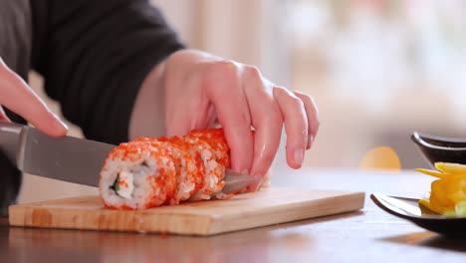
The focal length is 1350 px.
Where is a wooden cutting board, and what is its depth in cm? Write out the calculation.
Location: (188, 212)
Edge pixels: (9, 218), (361, 206)
Apparent size = sqrt((361 - 9)^2 + (218 - 206)^2) = 352 px
Physical size: about 27.0 cm
Depth = focal length * physical size / apparent size = 1350 * 27.0 / 352 = 103.6 cm
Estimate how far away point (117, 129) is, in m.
1.460
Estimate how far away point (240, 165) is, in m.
1.143
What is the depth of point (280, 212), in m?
1.061
